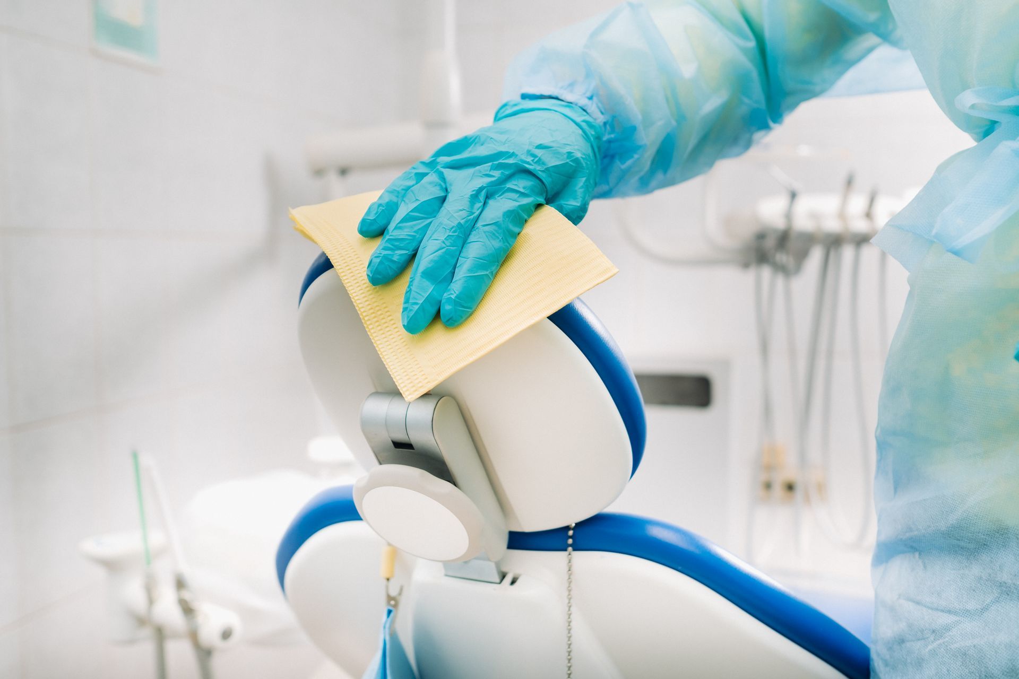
From the camera, how far is the chair headrest?
Answer:
22.6 inches.
Estimate the camera's range to the teal latex glove.
Answer:
23.9 inches.
Of the point at (662, 26) and the point at (620, 456), which is a longer way from the camera?
Answer:
The point at (662, 26).
Estimate the true distance between the chair headrest at (503, 404) and the teal latex glove at (478, 205).
Answer:
5.5 inches.
So how far is the yellow cleaning cloth at (498, 314) from the point at (620, 456)?
Answer:
5.0 inches.
